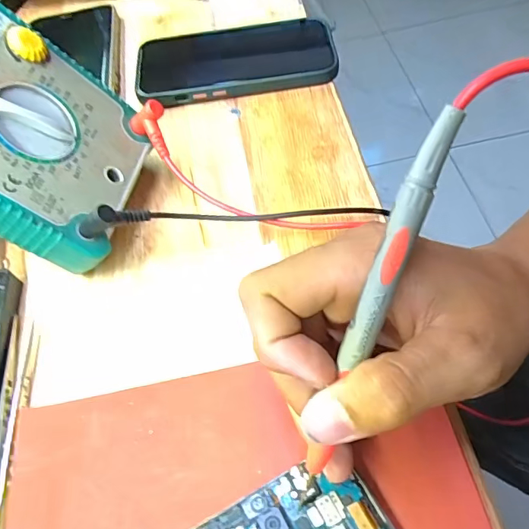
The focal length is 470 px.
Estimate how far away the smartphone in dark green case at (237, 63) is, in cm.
35.3
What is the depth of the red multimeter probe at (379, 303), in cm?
15.7
